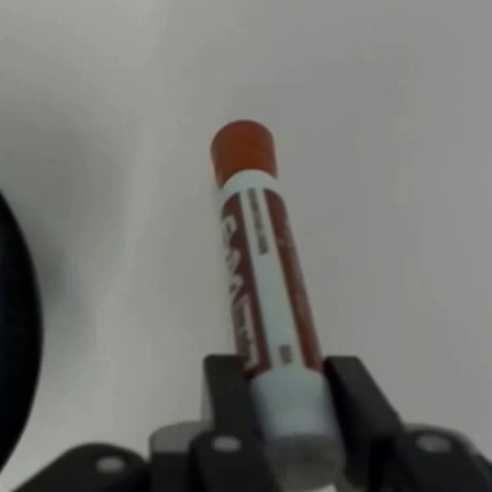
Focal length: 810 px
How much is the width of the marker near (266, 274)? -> ~1.7 cm
